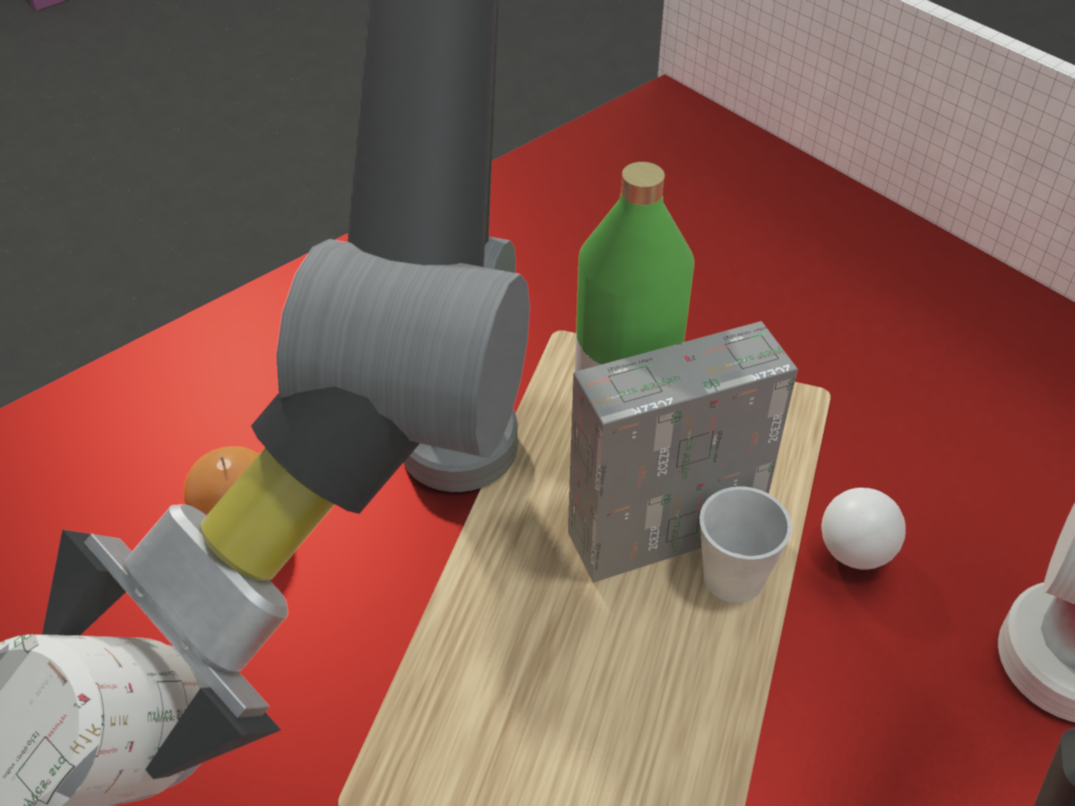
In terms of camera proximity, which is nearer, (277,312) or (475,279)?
(475,279)

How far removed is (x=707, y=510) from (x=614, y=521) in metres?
0.077

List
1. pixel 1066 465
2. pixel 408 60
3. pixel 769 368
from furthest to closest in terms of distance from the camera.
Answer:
pixel 1066 465
pixel 769 368
pixel 408 60

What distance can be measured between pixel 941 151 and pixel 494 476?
0.614m

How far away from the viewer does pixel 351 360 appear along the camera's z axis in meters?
0.483

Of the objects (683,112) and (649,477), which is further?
(683,112)

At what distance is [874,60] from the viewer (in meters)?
1.257

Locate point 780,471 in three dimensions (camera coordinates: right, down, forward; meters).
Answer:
(0.219, 0.062, 1.053)

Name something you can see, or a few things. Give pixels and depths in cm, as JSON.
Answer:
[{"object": "box", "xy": [671, 443], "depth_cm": 87.3}, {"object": "ball", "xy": [864, 528], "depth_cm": 93.7}]

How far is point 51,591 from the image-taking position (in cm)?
53.1

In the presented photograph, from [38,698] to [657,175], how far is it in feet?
1.774

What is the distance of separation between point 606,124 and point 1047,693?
847mm

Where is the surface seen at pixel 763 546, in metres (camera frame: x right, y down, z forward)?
(0.186, 0.118, 0.962)

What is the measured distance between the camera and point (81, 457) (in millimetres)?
1065

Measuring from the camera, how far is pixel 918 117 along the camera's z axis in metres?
1.250

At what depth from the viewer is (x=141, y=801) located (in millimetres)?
841

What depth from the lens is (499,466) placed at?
103.0cm

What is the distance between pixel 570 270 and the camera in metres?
1.247
